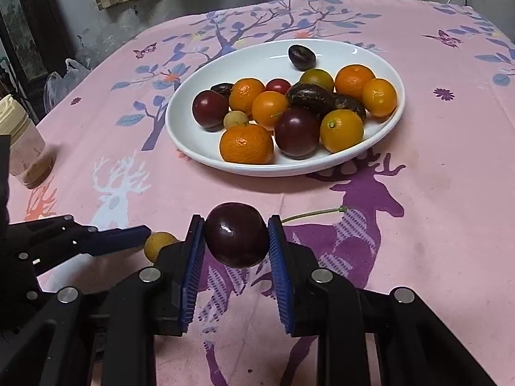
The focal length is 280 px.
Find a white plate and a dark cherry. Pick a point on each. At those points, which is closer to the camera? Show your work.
White plate: at (379, 63), depth: about 27.7 cm
Dark cherry: at (236, 234), depth: about 11.1 cm
Comparison: 11.1 < 27.7
Closer to the camera: dark cherry
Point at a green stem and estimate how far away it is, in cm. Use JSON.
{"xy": [314, 214], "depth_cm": 19.7}
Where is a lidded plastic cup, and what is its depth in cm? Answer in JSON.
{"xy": [18, 145], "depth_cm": 28.3}
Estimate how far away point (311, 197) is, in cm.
21.0
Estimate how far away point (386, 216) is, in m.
0.18
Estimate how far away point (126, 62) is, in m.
0.56
